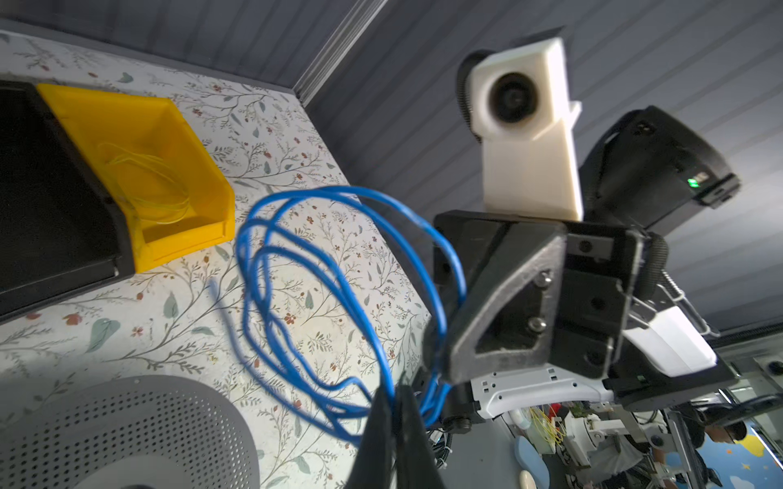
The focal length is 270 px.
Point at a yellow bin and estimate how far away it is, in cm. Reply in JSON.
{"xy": [191, 241], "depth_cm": 34.3}
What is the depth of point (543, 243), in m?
0.118
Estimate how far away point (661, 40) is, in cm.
49.1
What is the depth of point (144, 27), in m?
0.447
